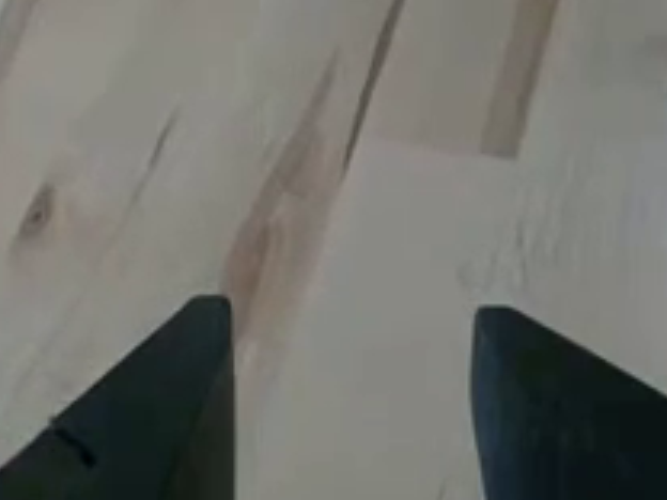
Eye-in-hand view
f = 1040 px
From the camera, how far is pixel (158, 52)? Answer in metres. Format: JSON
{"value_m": 0.311}
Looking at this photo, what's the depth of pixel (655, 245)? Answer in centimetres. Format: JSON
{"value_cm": 25.5}
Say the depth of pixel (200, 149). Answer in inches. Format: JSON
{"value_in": 11.5}
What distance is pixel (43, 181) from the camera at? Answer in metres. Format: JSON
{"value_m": 0.298}
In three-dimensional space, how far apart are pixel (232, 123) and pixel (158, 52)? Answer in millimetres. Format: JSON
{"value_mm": 38}
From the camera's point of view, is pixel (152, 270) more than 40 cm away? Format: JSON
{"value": false}
